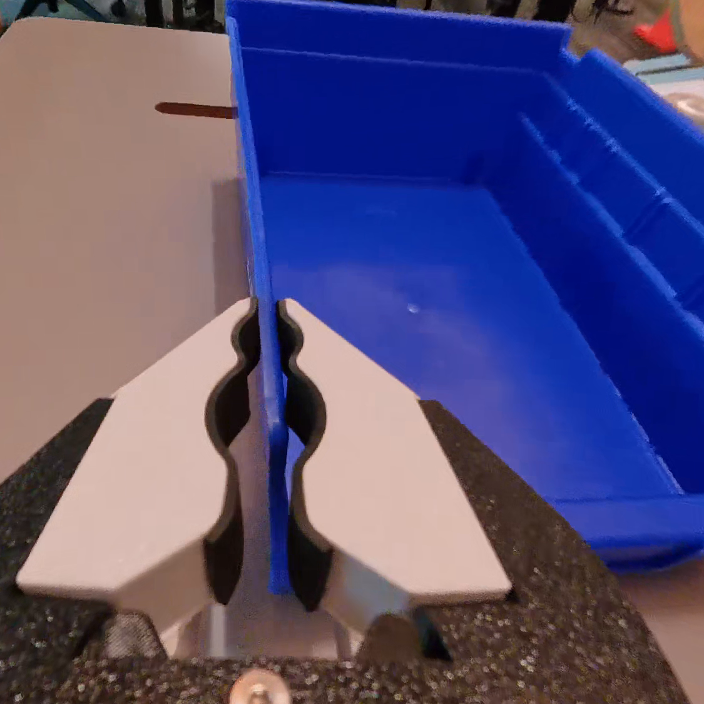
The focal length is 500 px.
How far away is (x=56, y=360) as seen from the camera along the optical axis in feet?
0.719

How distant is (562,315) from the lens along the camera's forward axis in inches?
12.50

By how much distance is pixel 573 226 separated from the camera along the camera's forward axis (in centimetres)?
31.9

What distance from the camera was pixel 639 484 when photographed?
0.249 metres

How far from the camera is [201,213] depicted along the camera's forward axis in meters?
0.313

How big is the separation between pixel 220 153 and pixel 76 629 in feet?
1.195

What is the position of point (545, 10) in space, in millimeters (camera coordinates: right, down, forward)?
(651, -1217, 1968)

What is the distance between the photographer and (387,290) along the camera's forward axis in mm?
298

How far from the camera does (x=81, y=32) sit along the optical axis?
0.448 metres

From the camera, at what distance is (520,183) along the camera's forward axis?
0.361 meters

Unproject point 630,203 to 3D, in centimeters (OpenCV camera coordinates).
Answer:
(13.6, -7.6, 28.8)

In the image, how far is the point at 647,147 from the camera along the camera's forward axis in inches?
11.16

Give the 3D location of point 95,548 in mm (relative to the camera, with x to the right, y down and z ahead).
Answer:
(-36, 27, 63)
